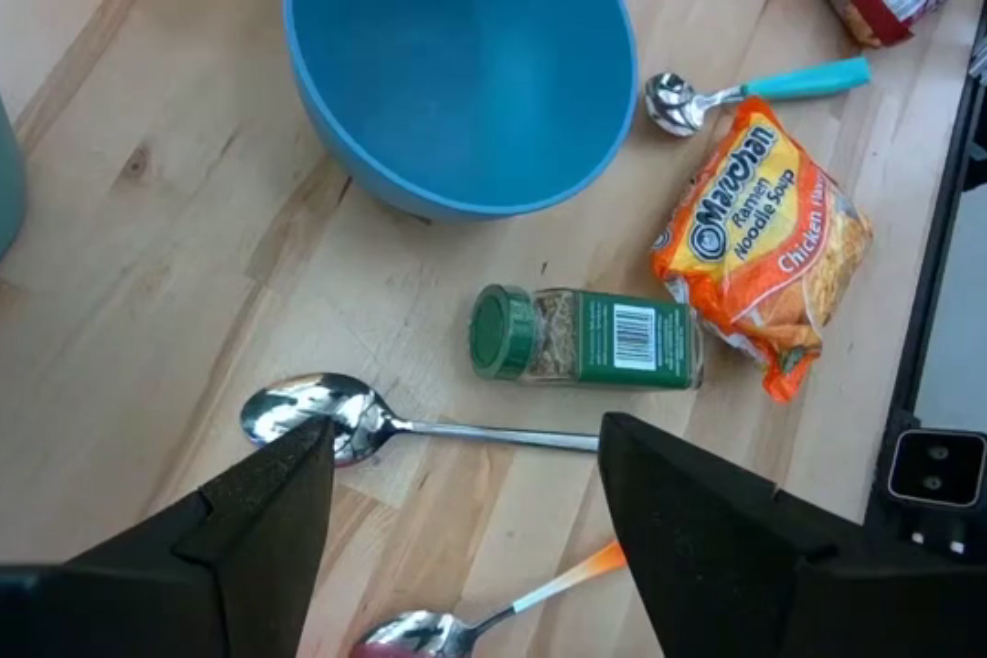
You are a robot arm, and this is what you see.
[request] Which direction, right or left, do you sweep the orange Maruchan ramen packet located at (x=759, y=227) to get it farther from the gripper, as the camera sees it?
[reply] Right
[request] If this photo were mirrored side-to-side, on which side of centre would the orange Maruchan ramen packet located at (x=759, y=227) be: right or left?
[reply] Left
